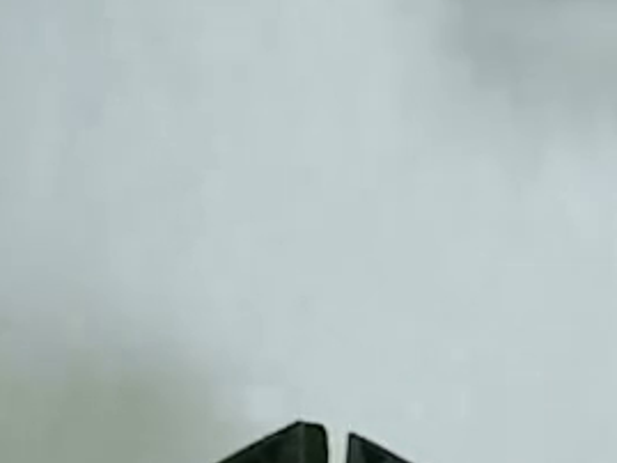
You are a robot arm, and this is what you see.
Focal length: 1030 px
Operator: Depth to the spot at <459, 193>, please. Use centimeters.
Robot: Around 17.3 cm.
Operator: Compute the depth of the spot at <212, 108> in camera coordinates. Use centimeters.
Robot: Roughly 17.0 cm from the viewpoint.
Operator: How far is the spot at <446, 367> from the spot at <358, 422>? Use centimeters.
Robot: Estimated: 1.7 cm.
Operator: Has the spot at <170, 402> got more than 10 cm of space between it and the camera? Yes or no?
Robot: yes
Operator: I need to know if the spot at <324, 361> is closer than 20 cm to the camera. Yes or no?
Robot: yes
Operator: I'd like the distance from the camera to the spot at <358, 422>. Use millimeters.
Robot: 161 mm.
